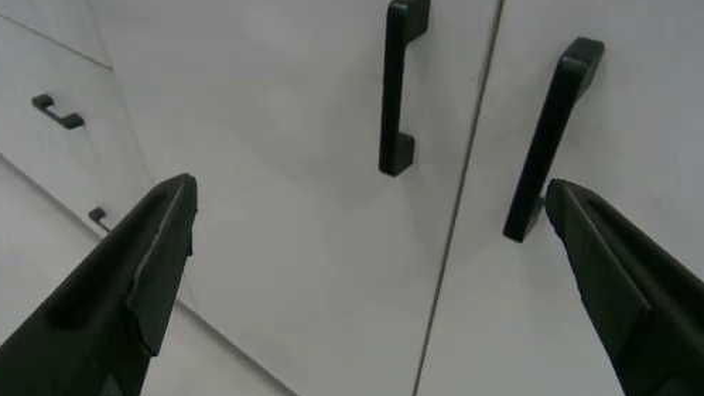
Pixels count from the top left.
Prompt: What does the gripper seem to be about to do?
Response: Open a cabinet door

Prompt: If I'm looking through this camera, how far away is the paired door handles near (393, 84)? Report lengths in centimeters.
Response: approximately 24.8 centimeters

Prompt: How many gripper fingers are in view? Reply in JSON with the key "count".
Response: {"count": 2}

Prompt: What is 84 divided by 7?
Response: 12

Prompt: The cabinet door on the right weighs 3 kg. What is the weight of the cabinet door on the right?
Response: 3 kg

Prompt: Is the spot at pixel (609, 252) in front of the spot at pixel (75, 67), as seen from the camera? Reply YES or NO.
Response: YES

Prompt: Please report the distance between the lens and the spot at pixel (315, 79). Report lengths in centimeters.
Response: approximately 31.2 centimeters

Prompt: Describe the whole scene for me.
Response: The photo shows plain white or light grey cabinet fronts with black handles, seen at a tilt. Dark gripper fingers reach in from the left and right edges. There are thin dark gaps between the panels, and the lighting is dim.

